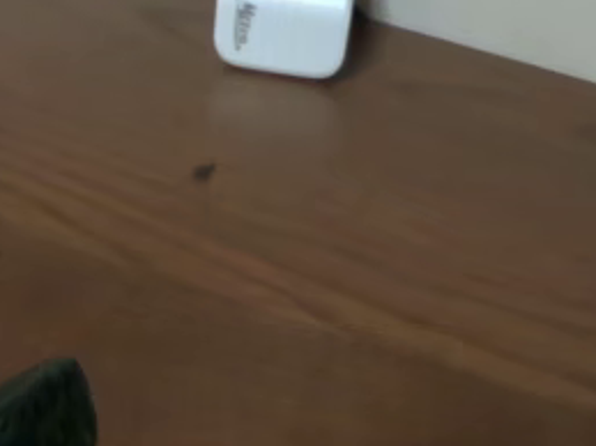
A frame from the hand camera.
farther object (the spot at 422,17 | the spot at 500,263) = The spot at 422,17
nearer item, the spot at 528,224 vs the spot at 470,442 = The spot at 470,442
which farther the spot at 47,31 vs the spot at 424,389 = The spot at 47,31
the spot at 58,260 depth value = 362 mm
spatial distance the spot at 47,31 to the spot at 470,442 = 400 mm
